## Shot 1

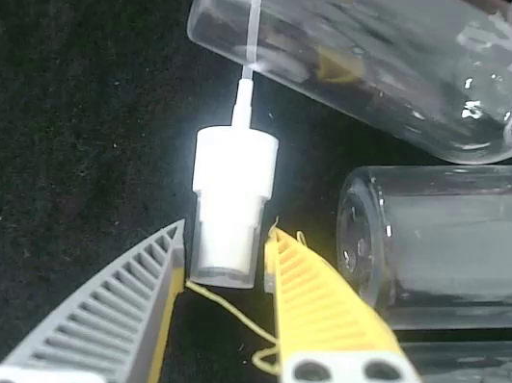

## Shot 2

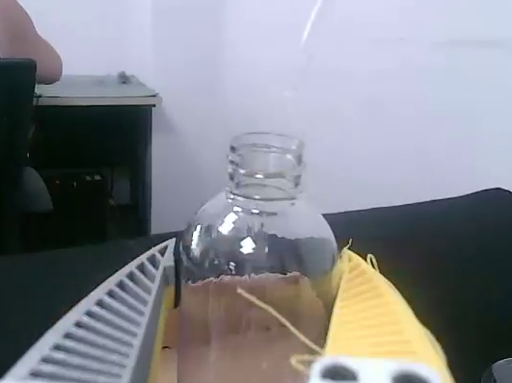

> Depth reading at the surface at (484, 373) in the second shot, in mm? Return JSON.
{"value_mm": 336}
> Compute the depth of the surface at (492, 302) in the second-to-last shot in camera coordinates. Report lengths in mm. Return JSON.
{"value_mm": 125}
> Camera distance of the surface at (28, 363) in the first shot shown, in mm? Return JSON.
{"value_mm": 78}
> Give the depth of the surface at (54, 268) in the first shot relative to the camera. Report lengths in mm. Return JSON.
{"value_mm": 148}
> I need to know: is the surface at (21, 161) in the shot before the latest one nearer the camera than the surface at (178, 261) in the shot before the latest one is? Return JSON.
{"value": false}
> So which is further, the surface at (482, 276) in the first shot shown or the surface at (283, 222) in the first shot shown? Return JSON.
{"value": "surface at (283, 222) in the first shot shown"}
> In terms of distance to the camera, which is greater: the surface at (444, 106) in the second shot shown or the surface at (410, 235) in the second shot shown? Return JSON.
{"value": "surface at (444, 106) in the second shot shown"}
